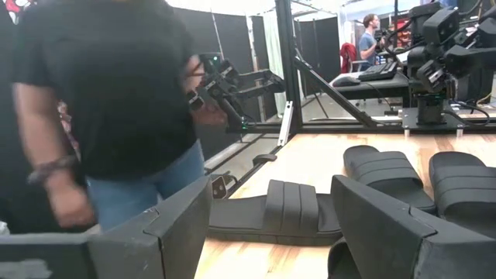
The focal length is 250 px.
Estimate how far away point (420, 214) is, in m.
0.070
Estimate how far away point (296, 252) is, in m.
0.336
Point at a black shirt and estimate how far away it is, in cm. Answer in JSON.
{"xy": [104, 49], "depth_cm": 53.8}
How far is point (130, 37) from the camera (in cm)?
56.8
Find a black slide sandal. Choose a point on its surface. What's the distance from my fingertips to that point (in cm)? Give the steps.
Where the fingertips would meet: pixel (273, 183), depth ~ 10.9 cm
Black slide sandal: pixel (287, 217), depth ~ 35.7 cm
Ahead = object depth - fingertip depth = 35.7 - 10.9 = 24.8 cm
Right of the fingertips ~ 4.3 cm
Down from the fingertips ~ 9.0 cm
Straight-line distance = sqrt(ahead**2 + right**2 + down**2) = sqrt(24.8**2 + 4.3**2 + 9.0**2) = 26.7 cm
